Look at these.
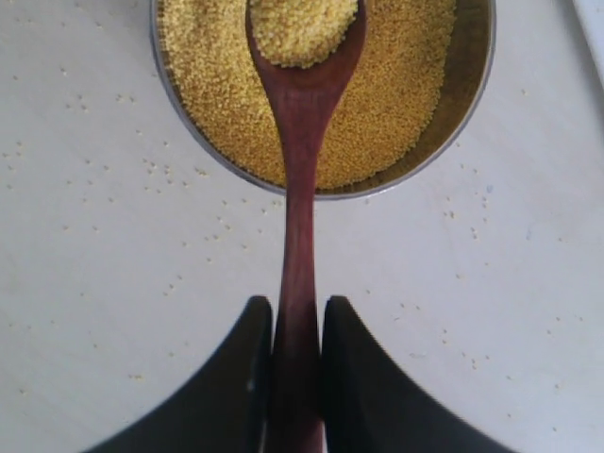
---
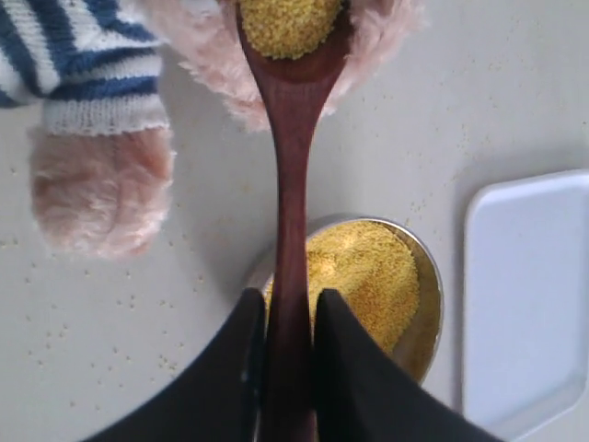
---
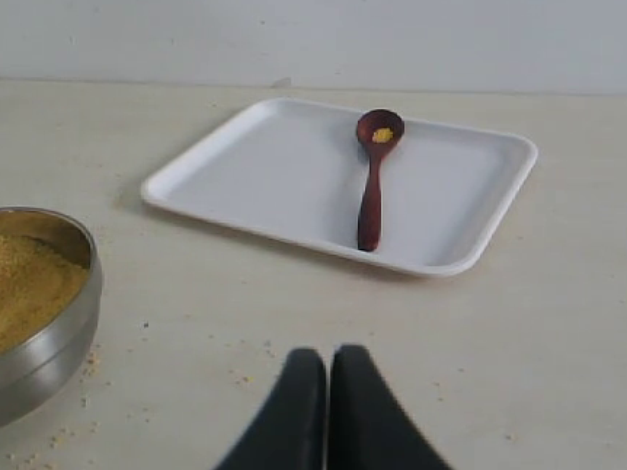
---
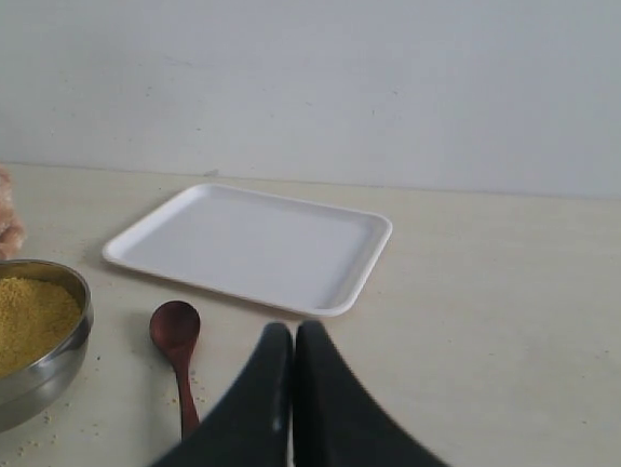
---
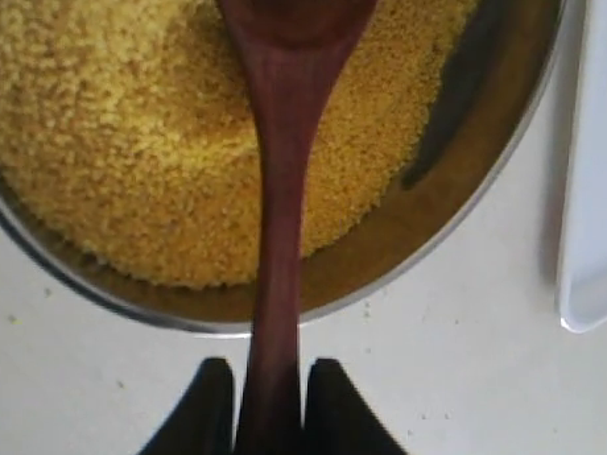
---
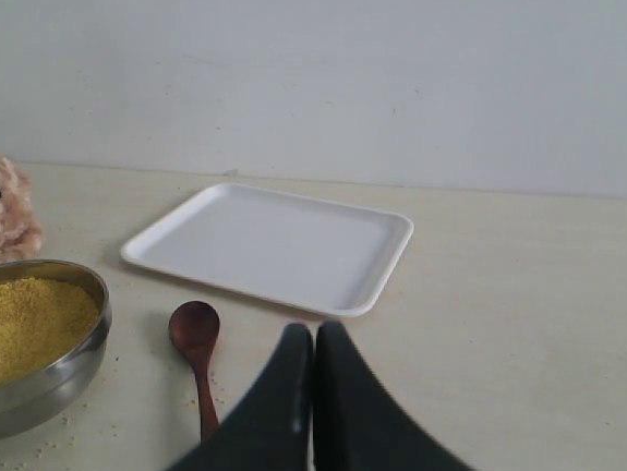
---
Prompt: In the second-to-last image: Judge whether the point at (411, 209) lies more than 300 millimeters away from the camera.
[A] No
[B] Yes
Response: [A] No

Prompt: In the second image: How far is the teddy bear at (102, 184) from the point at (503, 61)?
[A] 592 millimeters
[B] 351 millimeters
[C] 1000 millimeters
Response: [B] 351 millimeters

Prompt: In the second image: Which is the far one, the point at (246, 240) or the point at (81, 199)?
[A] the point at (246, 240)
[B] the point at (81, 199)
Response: [A] the point at (246, 240)

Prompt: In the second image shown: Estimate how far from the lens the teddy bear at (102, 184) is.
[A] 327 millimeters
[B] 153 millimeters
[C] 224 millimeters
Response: [B] 153 millimeters

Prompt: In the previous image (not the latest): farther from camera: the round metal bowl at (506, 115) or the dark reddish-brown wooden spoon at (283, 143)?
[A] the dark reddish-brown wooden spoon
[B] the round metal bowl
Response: [B] the round metal bowl

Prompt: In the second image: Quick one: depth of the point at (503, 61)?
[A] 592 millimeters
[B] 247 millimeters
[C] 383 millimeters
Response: [C] 383 millimeters

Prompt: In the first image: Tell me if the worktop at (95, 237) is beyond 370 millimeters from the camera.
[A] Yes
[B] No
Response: [B] No

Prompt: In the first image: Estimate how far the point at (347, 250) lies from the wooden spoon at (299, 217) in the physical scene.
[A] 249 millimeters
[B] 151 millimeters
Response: [B] 151 millimeters

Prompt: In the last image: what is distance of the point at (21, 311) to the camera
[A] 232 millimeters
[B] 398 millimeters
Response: [B] 398 millimeters

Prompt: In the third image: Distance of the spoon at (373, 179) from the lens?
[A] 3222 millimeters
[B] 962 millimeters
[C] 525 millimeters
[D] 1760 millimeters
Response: [C] 525 millimeters

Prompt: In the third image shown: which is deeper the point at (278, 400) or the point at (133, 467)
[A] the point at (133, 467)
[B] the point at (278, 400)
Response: [A] the point at (133, 467)

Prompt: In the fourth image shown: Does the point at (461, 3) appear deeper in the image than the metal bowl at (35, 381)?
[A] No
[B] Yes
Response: [B] Yes

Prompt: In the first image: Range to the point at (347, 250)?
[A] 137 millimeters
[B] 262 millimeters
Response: [B] 262 millimeters

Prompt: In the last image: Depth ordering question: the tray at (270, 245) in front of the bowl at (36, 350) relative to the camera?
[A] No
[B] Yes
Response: [A] No

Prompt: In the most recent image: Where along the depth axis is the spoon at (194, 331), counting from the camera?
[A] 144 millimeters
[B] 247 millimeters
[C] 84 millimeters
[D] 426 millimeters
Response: [D] 426 millimeters

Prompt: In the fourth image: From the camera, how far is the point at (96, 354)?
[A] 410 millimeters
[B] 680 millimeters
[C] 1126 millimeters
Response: [A] 410 millimeters

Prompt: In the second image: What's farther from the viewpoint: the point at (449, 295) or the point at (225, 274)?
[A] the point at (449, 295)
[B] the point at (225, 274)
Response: [A] the point at (449, 295)

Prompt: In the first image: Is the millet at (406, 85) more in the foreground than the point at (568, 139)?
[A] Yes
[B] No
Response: [A] Yes

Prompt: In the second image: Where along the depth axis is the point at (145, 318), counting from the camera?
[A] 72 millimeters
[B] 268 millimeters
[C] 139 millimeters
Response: [B] 268 millimeters

